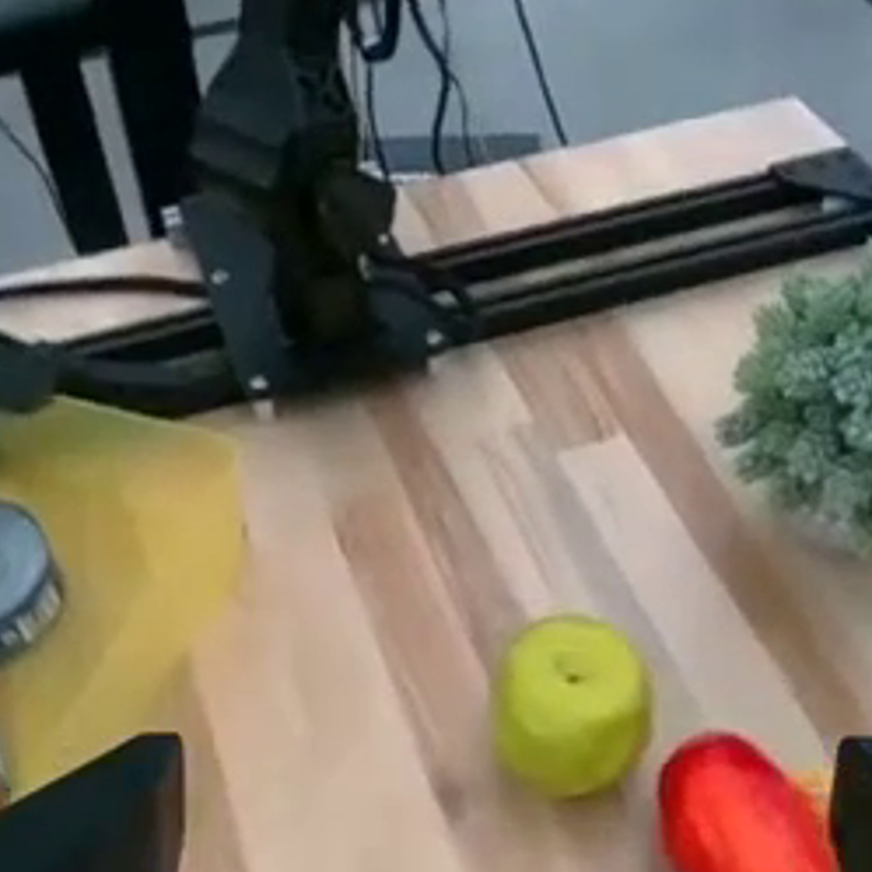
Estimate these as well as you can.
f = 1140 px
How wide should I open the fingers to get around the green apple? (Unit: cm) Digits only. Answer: 6.3
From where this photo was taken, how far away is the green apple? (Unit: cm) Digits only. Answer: 47.0
